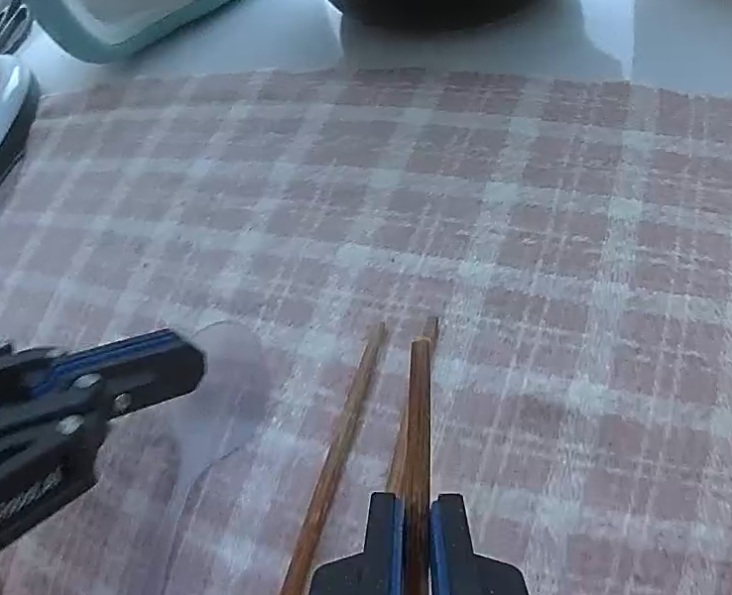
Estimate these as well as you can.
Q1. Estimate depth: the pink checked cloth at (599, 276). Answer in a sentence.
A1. The image puts the pink checked cloth at (599, 276) at a depth of 0.202 m.

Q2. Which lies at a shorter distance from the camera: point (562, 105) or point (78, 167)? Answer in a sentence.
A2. Between point (562, 105) and point (78, 167), the one closer to the camera is point (562, 105).

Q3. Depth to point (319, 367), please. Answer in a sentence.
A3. Seen from the camera, point (319, 367) lies at a depth of 0.215 m.

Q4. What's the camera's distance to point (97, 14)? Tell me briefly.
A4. Point (97, 14) has a depth from the camera of 0.330 m.

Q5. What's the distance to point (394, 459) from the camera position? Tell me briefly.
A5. Looking through the camera, point (394, 459) is about 0.189 m away.

